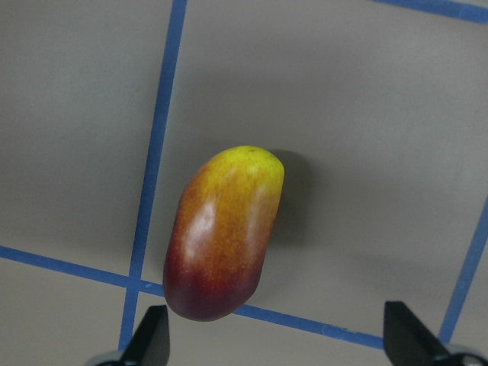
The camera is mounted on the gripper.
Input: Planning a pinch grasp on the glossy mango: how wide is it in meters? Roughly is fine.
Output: approximately 0.06 m
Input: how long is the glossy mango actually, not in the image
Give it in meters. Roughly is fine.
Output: approximately 0.11 m
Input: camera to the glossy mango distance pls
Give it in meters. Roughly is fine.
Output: approximately 0.20 m
